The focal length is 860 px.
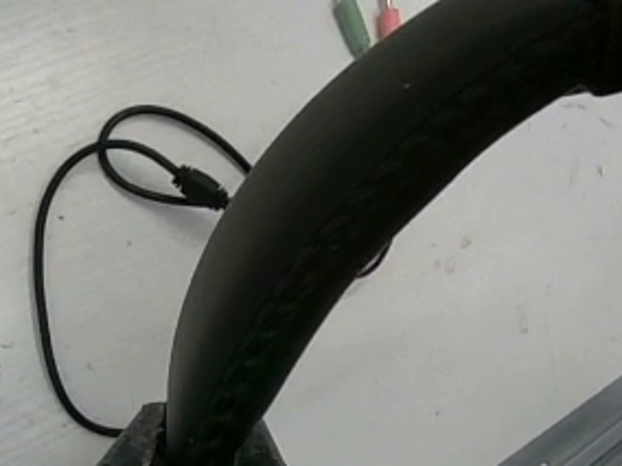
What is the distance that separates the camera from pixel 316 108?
11.0 cm

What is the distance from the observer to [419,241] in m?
0.401

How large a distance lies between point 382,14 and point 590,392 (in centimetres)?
22.0

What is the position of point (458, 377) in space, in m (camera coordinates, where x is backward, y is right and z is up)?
(-0.408, 0.069, -0.068)

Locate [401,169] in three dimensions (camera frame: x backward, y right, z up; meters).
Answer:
(-0.095, 0.010, 0.007)

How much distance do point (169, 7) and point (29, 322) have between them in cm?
13.4

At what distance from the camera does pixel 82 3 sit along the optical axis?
0.323 m

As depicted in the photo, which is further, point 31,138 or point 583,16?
point 31,138

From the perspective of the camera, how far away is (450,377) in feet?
1.328

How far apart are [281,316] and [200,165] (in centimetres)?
25.1

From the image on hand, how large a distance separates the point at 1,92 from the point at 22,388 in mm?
106

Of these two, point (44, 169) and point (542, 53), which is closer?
point (542, 53)

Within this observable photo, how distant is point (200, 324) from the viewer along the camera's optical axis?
0.108 meters

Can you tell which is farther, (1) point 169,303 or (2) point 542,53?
(1) point 169,303

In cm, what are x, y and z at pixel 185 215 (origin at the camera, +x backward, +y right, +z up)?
(-33.9, -5.0, 0.7)

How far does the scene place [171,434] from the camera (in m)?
0.109

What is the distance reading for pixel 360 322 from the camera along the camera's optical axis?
14.96 inches

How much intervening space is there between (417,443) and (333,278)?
31.1 centimetres

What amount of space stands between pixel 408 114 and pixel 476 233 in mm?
331

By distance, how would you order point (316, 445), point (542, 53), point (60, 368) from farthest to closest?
point (316, 445), point (60, 368), point (542, 53)

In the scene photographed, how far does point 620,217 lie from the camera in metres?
0.475

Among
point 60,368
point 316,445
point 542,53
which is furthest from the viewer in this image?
point 316,445

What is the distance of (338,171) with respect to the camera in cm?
9.9
